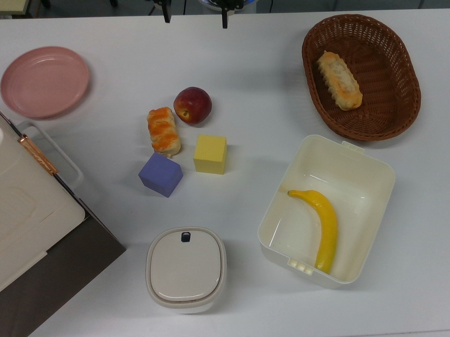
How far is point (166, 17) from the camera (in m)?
0.661
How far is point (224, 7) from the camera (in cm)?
63.0
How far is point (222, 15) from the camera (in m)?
0.646
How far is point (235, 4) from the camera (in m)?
0.623
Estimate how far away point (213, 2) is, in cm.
61.8
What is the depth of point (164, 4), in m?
0.642
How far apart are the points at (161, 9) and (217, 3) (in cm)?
9.5
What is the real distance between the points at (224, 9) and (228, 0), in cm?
1.4
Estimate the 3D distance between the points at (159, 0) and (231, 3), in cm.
10.9
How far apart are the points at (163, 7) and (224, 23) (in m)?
0.095
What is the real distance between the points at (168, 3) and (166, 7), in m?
0.014
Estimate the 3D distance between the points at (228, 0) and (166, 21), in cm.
10.9
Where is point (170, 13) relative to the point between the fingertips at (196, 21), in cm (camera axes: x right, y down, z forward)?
-4.1, -1.2, -0.4
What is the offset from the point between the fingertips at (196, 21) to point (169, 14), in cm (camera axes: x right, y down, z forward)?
-4.2, -0.8, -0.7
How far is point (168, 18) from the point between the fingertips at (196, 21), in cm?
4.4
